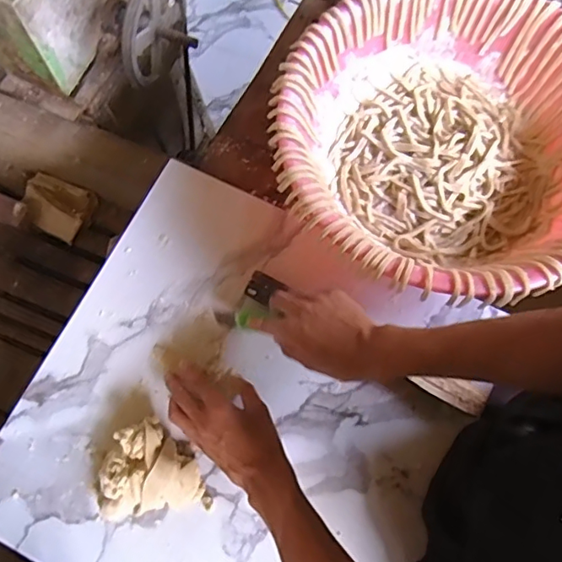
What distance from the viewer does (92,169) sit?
100.0 centimetres

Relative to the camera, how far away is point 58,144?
1.007 m

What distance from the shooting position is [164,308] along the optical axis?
66.1cm

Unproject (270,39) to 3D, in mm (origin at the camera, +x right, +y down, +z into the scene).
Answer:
(-36, -824, 1815)

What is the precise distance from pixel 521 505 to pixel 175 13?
0.976 m

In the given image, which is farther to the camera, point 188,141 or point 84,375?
point 188,141

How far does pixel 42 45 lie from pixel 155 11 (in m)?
0.205

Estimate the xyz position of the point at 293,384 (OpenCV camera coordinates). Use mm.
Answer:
(15, 124, 637)

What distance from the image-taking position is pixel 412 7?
0.701 metres

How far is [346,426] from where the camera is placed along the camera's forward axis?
62.3 centimetres

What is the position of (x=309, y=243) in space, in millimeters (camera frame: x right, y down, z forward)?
(37, -48, 687)

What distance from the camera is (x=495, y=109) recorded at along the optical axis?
0.750 metres

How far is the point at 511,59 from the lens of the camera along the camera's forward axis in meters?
0.720

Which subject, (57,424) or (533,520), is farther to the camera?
(57,424)

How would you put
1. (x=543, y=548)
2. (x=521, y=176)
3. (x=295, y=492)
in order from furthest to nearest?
1. (x=521, y=176)
2. (x=295, y=492)
3. (x=543, y=548)

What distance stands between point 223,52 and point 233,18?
0.152 m

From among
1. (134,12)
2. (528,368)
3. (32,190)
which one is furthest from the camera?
(32,190)

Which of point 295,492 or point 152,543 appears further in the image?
point 152,543

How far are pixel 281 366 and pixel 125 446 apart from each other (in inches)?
7.74

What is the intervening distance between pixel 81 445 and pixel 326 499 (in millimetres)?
288

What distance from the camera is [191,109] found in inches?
51.56

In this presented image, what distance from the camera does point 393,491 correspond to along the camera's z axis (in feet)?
1.958

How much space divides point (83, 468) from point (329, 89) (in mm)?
560
